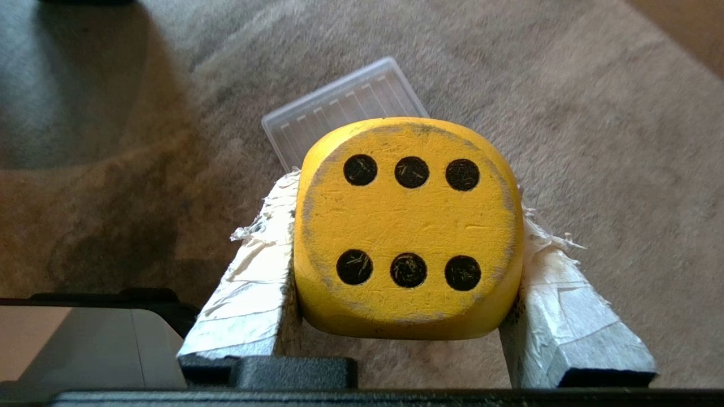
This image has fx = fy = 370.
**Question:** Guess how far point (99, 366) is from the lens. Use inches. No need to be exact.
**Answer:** Around 14 inches.

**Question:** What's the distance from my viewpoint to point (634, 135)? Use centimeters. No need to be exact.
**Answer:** Around 66 centimeters.

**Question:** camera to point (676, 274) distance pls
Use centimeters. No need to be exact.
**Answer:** Around 62 centimeters.

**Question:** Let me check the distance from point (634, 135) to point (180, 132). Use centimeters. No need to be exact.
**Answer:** Around 84 centimeters.

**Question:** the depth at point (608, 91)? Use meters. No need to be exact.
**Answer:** Around 0.68 meters.

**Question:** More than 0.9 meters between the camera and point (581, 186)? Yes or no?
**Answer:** No.

